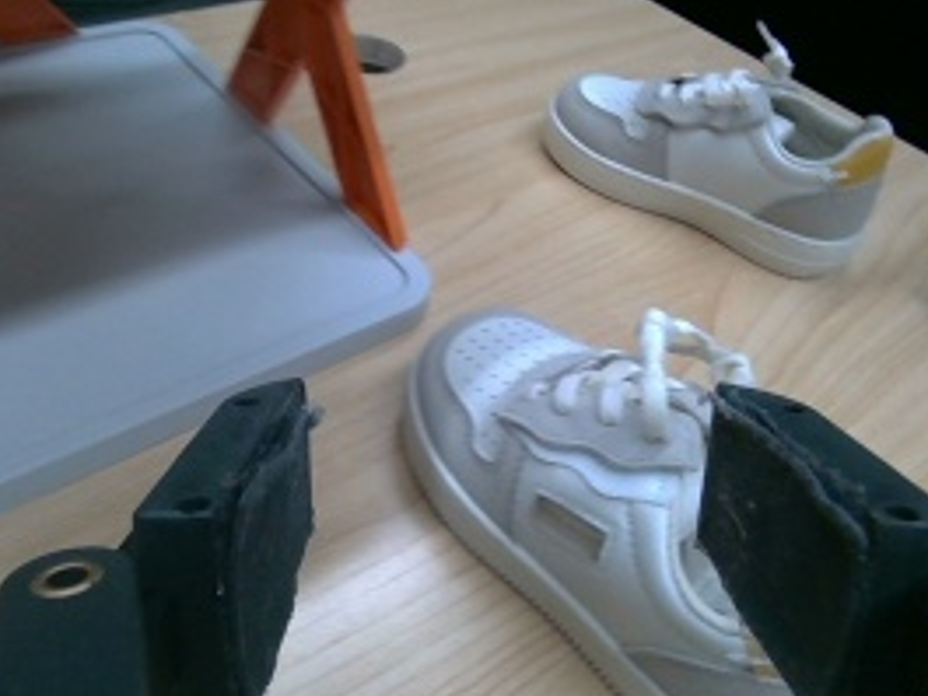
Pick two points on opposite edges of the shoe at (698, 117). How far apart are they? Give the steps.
Real span ≈ 14.3 cm
Opposite edges: (600, 74), (878, 197)
Span in pixels = √((878 - 600)² + (197 - 74)²) = 304 px
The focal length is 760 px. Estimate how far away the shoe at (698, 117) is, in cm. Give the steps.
Depth = focal length · real span / span in pixels = 760 · 14.3 / 304 = 35.8 cm
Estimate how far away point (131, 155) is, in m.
0.333
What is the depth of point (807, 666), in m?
0.079
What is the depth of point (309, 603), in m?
0.221
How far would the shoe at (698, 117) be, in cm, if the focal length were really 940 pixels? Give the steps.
Depth = focal length · real span / span in pixels = 940 · 14.3 / 304 = 44.2 cm
